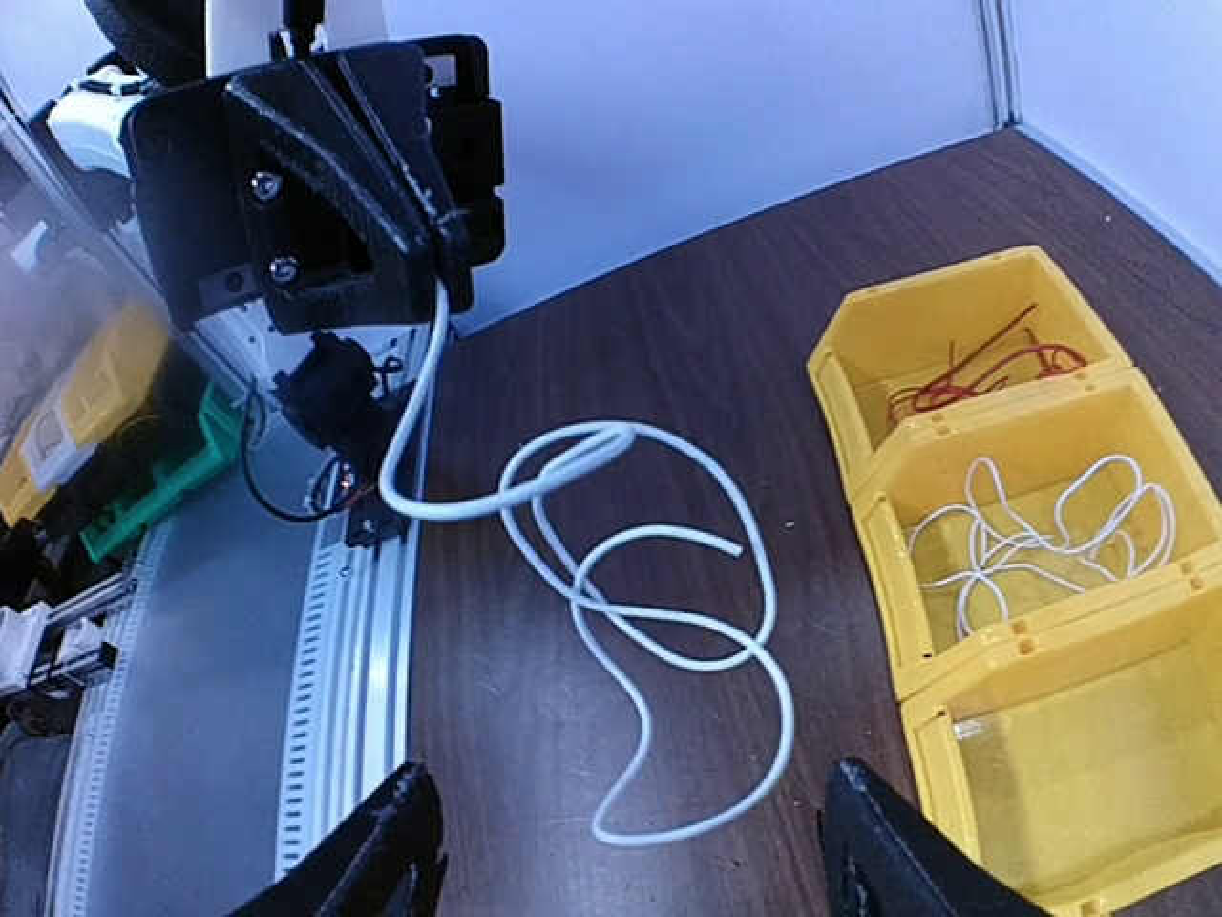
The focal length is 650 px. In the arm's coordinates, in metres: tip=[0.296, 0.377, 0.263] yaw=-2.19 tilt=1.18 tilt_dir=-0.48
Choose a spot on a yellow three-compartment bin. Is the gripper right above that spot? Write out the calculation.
Yellow three-compartment bin: pixel (1062, 726)
Spot straight below the gripper: (806, 883)
Gap right in the picture: about 0.144 m
Gap up in the picture: about 0.048 m
Picture right, in the arm's axes = (cos(yaw), sin(yaw)) = (cos(-2.19), sin(-2.19)) = (-0.580, -0.814)
Picture up, in the arm's axes = (-sin(yaw), cos(yaw)) = (0.814, -0.580)
Move = gap right * picture right + gap up * picture up = 0.144 * (-0.580, -0.814) + 0.048 * (0.814, -0.580) = (-0.044, -0.145) m
Goal = tip + move = (0.296, 0.377) + (-0.044, -0.145) = (0.252, 0.232) m
Length of the move = sqrt((-0.044)^2 + (-0.145)^2) = 0.152 m
Lined up (within 0.02 m)? 0.152 >= 0.02, so no
